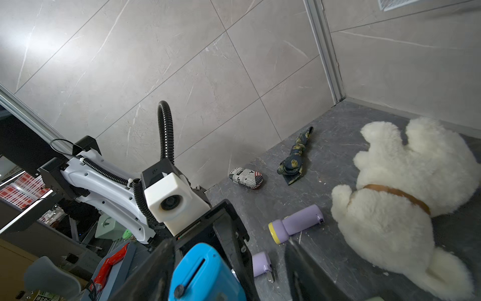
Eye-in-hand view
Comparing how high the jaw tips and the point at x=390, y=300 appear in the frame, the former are higher.
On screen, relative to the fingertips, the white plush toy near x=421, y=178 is higher.
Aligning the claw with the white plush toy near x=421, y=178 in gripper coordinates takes 28.5 cm right and 6.0 cm down.
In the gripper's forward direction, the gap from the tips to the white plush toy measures 15.0 cm.
